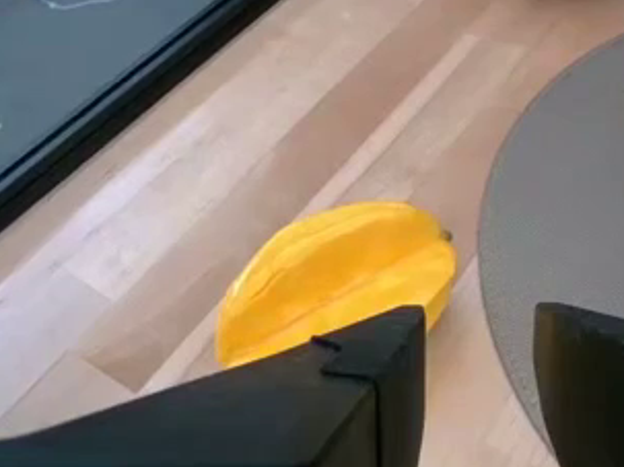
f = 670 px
### Give an estimate of the distance between the surface at (x=441, y=344) and the surface at (x=130, y=27).
218.7 centimeters

### Straight-line distance, the surface at (x=557, y=258) to the surface at (x=569, y=340)?
That's roughly 23.8 centimeters.

### What's the 3D distance the surface at (x=186, y=317) to the surface at (x=579, y=122)?
I'd say 23.7 centimeters.

### Work out whether the surface at (x=579, y=122) or the surface at (x=557, y=258) is the more distant one.
The surface at (x=579, y=122).

### distance from camera to the surface at (x=186, y=317)?
The camera is 34.9 centimeters from the surface at (x=186, y=317).

### how far away is the surface at (x=441, y=344) from the camera in this shot
Its depth is about 30.6 centimeters.

### Estimate depth: the surface at (x=130, y=27).
Estimated at 226.9 centimeters.

### Determine whether the surface at (x=569, y=340) is located at a distance greater than 4 centimeters from the camera. Answer yes or no.
yes

